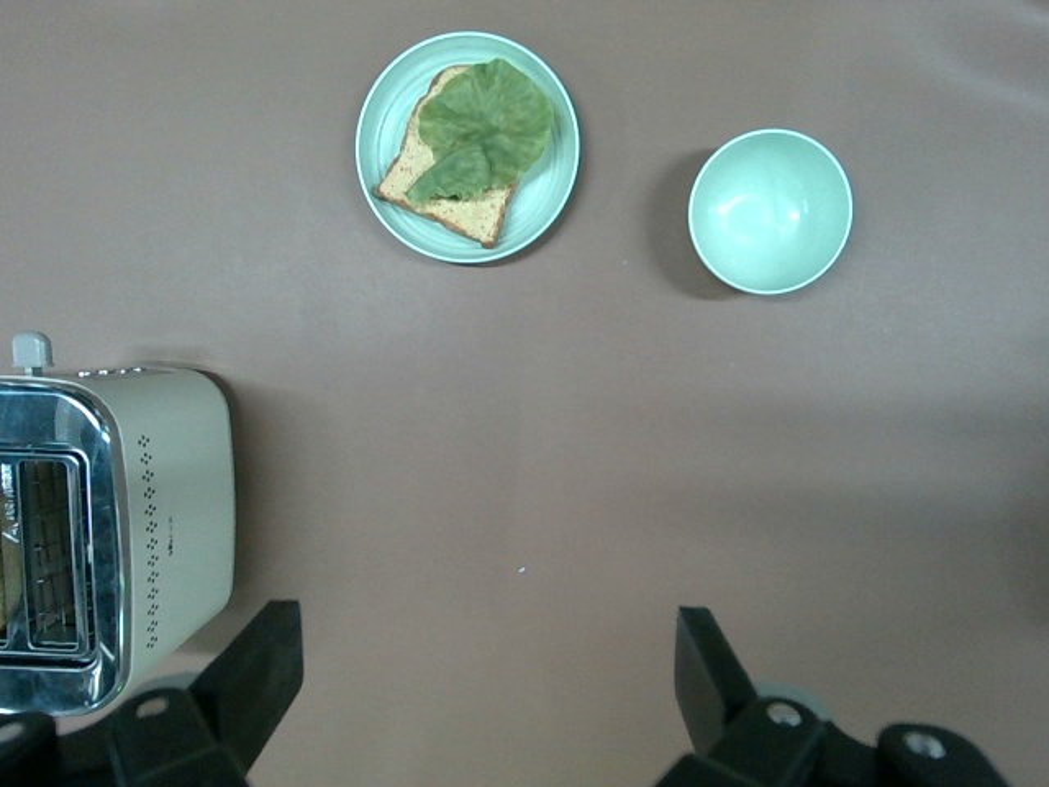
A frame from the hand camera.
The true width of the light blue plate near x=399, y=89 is 19.7 cm.
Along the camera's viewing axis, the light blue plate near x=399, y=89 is 56.5 cm out.
